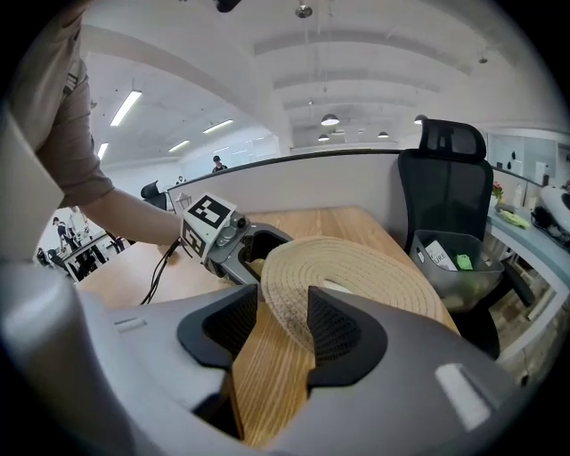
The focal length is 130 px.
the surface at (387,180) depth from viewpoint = 53 centimetres
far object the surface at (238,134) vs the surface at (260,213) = the surface at (238,134)
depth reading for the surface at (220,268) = 20 centimetres
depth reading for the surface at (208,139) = 504 centimetres
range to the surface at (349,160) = 54 centimetres
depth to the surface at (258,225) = 27 centimetres
